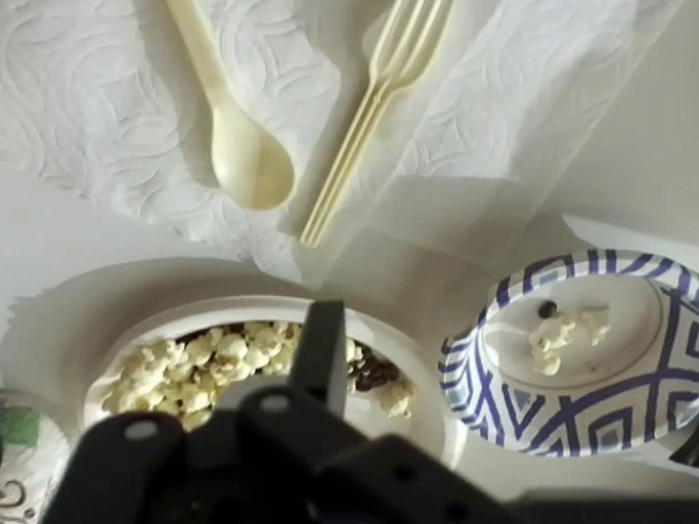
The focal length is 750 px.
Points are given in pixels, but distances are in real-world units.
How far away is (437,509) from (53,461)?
1.318 feet

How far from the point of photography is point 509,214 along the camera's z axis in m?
0.361

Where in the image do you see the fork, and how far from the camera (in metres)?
(381,90), 0.315 metres

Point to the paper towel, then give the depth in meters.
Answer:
(68, 57), 0.314 meters

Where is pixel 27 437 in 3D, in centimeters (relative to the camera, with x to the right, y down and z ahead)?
(-17.6, 9.6, 43.3)

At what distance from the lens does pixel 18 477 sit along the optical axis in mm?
412

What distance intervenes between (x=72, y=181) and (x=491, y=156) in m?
0.193

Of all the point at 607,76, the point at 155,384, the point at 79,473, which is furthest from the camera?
the point at 155,384

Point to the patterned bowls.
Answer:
[609, 417]

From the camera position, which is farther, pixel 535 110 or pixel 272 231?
pixel 272 231

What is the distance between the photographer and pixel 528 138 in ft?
1.094

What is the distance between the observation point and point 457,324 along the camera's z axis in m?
0.411

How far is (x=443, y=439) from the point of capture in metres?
0.460

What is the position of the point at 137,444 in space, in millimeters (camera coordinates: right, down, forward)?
(-29, 25, 107)

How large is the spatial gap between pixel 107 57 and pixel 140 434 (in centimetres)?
24.2

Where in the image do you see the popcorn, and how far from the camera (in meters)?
(230,357), 0.407 meters

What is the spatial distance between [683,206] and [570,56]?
0.106 metres

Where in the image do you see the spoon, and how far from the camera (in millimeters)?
(207, 62), 303 millimeters

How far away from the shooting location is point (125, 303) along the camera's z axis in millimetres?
409

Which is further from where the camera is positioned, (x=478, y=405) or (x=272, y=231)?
(x=478, y=405)

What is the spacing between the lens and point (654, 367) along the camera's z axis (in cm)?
40.6

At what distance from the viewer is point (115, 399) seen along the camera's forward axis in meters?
0.427
